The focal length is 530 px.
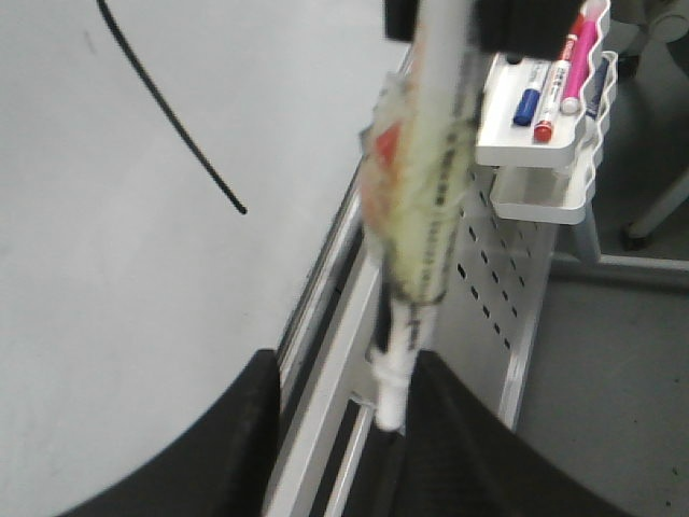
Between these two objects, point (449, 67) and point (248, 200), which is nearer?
point (449, 67)

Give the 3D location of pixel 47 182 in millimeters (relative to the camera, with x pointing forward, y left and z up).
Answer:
(166, 92, 17)

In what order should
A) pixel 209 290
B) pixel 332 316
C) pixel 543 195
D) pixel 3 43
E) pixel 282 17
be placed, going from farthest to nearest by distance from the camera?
pixel 543 195
pixel 332 316
pixel 282 17
pixel 209 290
pixel 3 43

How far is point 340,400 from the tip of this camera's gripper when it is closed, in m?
0.193

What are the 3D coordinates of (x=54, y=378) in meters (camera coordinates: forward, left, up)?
(0.171, 0.093, -0.045)

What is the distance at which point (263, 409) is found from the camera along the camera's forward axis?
0.108 m

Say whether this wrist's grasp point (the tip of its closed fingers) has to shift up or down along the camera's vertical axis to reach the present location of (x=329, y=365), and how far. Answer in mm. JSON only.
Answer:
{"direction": "down", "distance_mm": 40}

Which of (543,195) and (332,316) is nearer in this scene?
(332,316)

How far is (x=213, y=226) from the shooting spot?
22.0cm

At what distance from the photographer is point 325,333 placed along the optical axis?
29.1 centimetres

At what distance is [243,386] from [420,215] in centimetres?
4.6

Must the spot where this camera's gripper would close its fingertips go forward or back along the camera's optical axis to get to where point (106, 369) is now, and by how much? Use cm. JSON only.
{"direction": "forward", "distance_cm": 6.9}

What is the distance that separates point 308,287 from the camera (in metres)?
0.273

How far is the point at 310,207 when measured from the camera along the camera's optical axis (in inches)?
10.68

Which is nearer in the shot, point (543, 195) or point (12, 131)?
point (12, 131)

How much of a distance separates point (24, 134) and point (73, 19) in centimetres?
4.0

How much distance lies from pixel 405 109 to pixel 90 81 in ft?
0.402

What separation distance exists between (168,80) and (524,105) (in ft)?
1.132

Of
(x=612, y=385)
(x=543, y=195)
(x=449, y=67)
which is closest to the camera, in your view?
(x=449, y=67)

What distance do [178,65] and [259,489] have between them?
0.153 m

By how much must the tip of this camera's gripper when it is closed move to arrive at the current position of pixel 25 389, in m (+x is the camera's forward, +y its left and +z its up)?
(0.047, 0.097, -0.013)

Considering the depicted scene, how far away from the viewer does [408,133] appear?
10.2cm

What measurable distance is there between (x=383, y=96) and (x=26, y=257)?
12.1 cm

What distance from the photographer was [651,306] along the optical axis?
984mm

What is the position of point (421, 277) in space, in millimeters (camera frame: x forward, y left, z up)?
(111, -16, -8)

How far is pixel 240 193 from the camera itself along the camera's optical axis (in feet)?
0.757

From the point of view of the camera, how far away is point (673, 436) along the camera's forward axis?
86.2cm
